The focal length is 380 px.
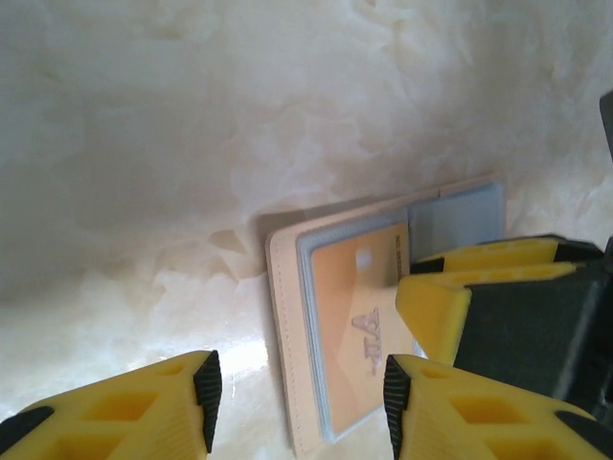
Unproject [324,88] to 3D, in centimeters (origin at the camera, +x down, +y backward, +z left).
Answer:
(-5.8, -15.0, -1.0)

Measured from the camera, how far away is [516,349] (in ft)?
0.389

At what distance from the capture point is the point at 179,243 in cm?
12.8

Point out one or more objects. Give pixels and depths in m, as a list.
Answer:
- orange-yellow card (350, 307): 0.165 m
- card holder (451, 216): 0.198 m

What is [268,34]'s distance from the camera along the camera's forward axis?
0.135 metres

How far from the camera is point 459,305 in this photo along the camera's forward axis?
0.127 metres

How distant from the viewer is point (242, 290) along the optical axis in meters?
0.143

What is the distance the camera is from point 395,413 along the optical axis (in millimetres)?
86

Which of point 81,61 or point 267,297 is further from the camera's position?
point 267,297

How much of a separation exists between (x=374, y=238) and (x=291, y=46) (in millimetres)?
86

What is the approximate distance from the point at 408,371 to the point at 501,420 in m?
0.018

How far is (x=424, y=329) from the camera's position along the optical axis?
143 mm

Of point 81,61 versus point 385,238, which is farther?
point 385,238

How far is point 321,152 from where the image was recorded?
0.154m

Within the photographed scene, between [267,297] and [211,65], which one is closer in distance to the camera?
[211,65]

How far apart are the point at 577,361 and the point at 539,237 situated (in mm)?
80

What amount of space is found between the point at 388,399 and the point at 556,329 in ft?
0.198

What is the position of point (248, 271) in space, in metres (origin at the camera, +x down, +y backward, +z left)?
(0.015, -0.143, 0.020)
